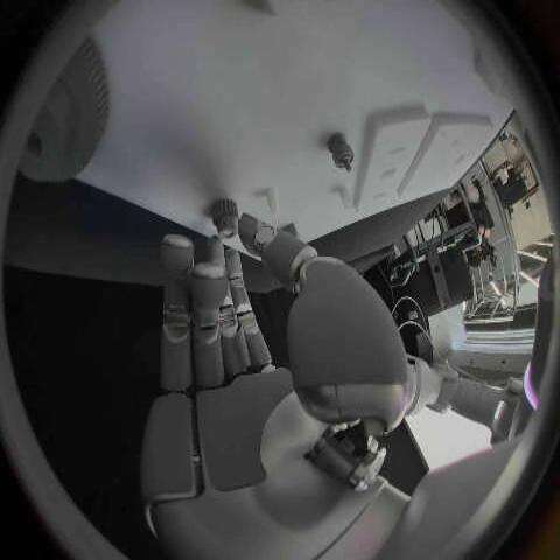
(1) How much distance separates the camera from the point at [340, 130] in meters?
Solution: around 0.078 meters
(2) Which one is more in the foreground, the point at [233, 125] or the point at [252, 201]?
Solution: the point at [233, 125]
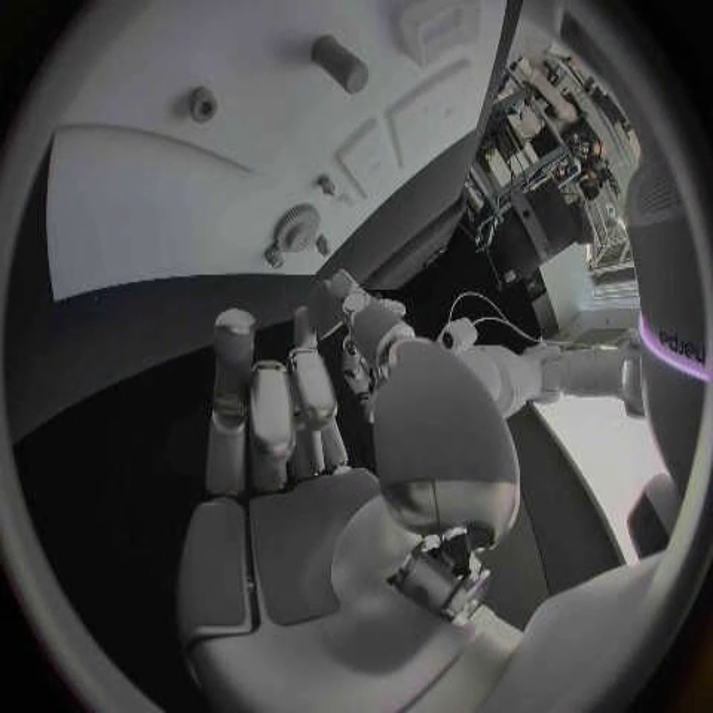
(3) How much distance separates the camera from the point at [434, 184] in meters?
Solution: around 0.356 meters
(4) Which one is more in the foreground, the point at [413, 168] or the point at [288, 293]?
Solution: the point at [413, 168]
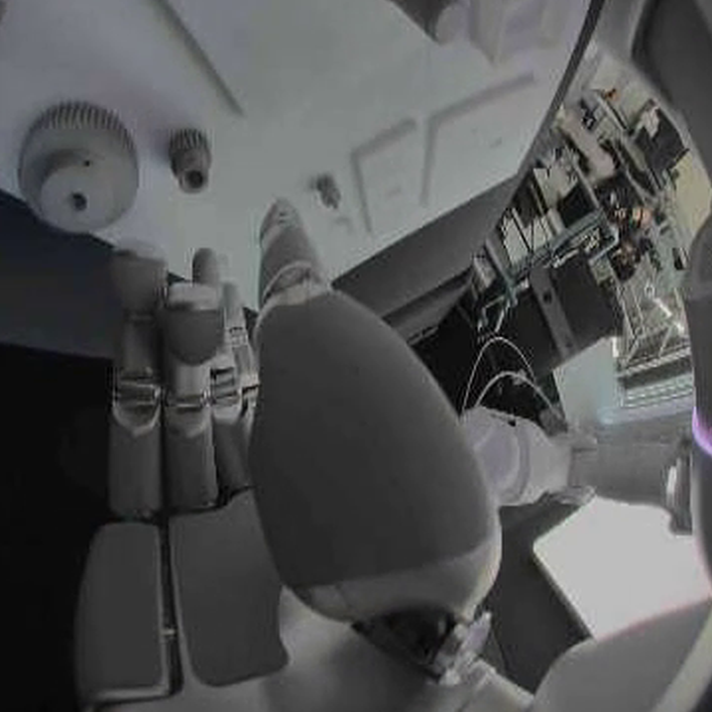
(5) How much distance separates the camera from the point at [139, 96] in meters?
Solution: around 0.064 meters
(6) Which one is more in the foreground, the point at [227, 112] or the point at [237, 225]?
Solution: the point at [227, 112]
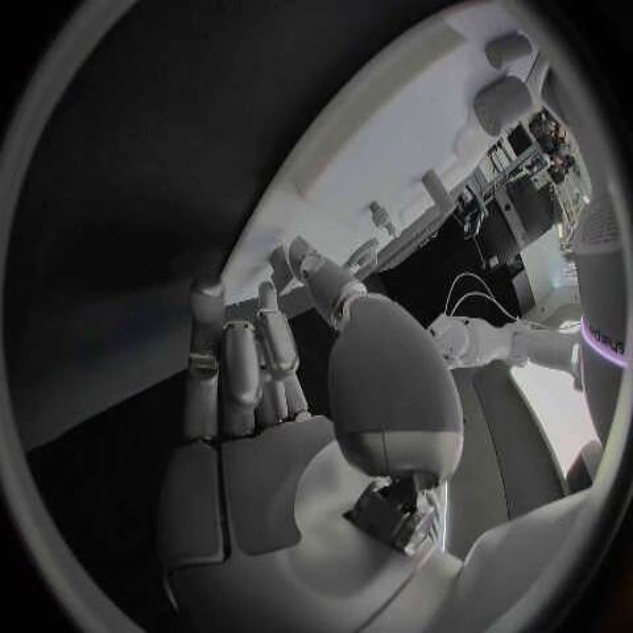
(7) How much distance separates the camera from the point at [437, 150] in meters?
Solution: around 0.095 meters
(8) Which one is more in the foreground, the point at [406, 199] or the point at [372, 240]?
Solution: the point at [406, 199]
